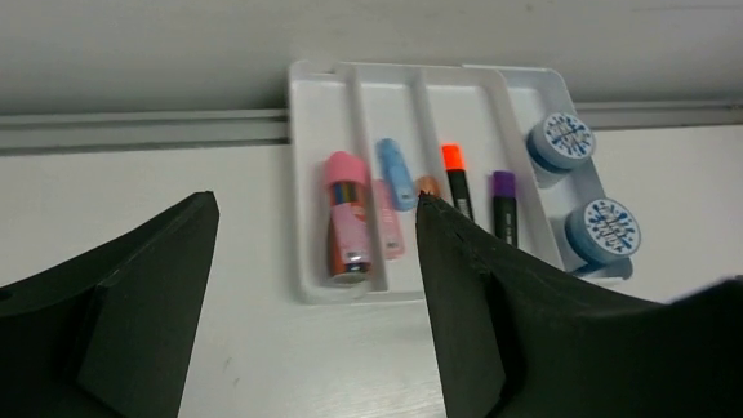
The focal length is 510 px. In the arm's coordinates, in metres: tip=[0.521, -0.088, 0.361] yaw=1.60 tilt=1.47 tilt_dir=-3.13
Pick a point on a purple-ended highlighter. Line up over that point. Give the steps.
Purple-ended highlighter: pixel (503, 204)
Going straight down, the gripper lands at: (251, 387)
Error right in the image ≈ 0.255 m
Error up in the image ≈ 0.183 m
Image right, in the arm's axes = (cos(yaw), sin(yaw)) = (cos(1.60), sin(1.60)) = (-0.029, 1.000)
Image up, in the arm's axes = (-sin(yaw), cos(yaw)) = (-1.000, -0.029)
Move = error right × image right + error up × image up = 0.255 × (-0.029, 1.000) + 0.183 × (-1.000, -0.029) = (-0.190, 0.250) m
Target = tip + move = (0.521, -0.088) + (-0.190, 0.250) = (0.331, 0.162) m
Distance to move = √((-0.190)² + 0.250²) = 0.314 m
Already lined up (within 0.02 m)? 0.314 ≥ 0.02, so no
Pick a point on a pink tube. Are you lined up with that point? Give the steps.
Pink tube: pixel (350, 218)
Going straight down, the gripper lands at: (251, 387)
Error right in the image ≈ 0.078 m
Error up in the image ≈ 0.141 m
Image right, in the arm's axes = (cos(yaw), sin(yaw)) = (cos(1.60), sin(1.60)) = (-0.029, 1.000)
Image up, in the arm's axes = (-sin(yaw), cos(yaw)) = (-1.000, -0.029)
Move = error right × image right + error up × image up = 0.078 × (-0.029, 1.000) + 0.141 × (-1.000, -0.029) = (-0.143, 0.074) m
Target = tip + move = (0.521, -0.088) + (-0.143, 0.074) = (0.378, -0.014) m
Distance to move = √((-0.143)² + 0.074²) = 0.161 m
Lined up (within 0.02 m)? 0.161 ≥ 0.02, so no
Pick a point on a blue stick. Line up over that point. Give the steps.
Blue stick: pixel (392, 172)
Going straight down, the gripper lands at: (251, 387)
Error right in the image ≈ 0.133 m
Error up in the image ≈ 0.212 m
Image right, in the arm's axes = (cos(yaw), sin(yaw)) = (cos(1.60), sin(1.60)) = (-0.029, 1.000)
Image up, in the arm's axes = (-sin(yaw), cos(yaw)) = (-1.000, -0.029)
Move = error right × image right + error up × image up = 0.133 × (-0.029, 1.000) + 0.212 × (-1.000, -0.029) = (-0.216, 0.127) m
Target = tip + move = (0.521, -0.088) + (-0.216, 0.127) = (0.305, 0.039) m
Distance to move = √((-0.216)² + 0.127²) = 0.251 m
Already lined up (within 0.02 m)? 0.251 ≥ 0.02, so no
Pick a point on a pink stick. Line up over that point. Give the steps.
Pink stick: pixel (387, 234)
Going straight down, the gripper lands at: (251, 387)
Error right in the image ≈ 0.123 m
Error up in the image ≈ 0.140 m
Image right, in the arm's axes = (cos(yaw), sin(yaw)) = (cos(1.60), sin(1.60)) = (-0.029, 1.000)
Image up, in the arm's axes = (-sin(yaw), cos(yaw)) = (-1.000, -0.029)
Move = error right × image right + error up × image up = 0.123 × (-0.029, 1.000) + 0.140 × (-1.000, -0.029) = (-0.144, 0.119) m
Target = tip + move = (0.521, -0.088) + (-0.144, 0.119) = (0.377, 0.031) m
Distance to move = √((-0.144)² + 0.119²) = 0.187 m
Already lined up (within 0.02 m)? 0.187 ≥ 0.02, so no
